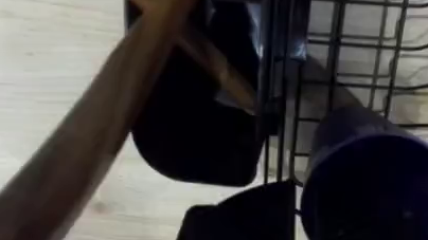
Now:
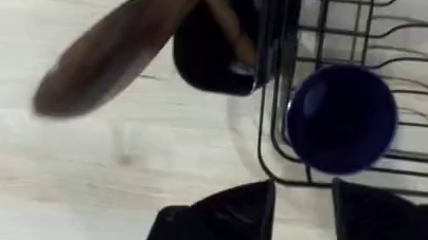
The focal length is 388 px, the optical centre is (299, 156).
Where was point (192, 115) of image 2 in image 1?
hidden
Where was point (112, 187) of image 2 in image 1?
[88, 238]
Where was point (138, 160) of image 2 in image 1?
[114, 206]
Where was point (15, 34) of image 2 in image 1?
out of view
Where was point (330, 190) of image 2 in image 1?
hidden
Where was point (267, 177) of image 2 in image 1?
hidden
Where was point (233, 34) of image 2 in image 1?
[219, 80]
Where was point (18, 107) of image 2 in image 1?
out of view
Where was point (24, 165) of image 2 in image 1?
out of view
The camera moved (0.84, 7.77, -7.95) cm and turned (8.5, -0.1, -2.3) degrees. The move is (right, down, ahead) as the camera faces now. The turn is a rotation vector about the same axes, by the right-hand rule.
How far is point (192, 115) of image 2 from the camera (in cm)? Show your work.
Same point in image 1: hidden, so can't triangulate
Estimated depth ≈ 37.7 cm
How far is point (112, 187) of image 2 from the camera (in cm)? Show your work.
Same point in image 1: (88, 238)
Lens distortion: small
Without the rotation = (88, 238) rotated by (-8.5, 0.1, 2.3) degrees = (76, 291)
Parallax in y = 291 − 187 = 104 px
Pixels from centre = 291 − 156 = 135 px
Depth = (focal length × move down − pixels from centre × move ahead) ÷ parallax = (388 × 7.77 − 135 × (-7.95)) ÷ 104 = (3014.76 − (-1073.25)) ÷ 104 = 4088.01 ÷ 104 = 39.3 cm
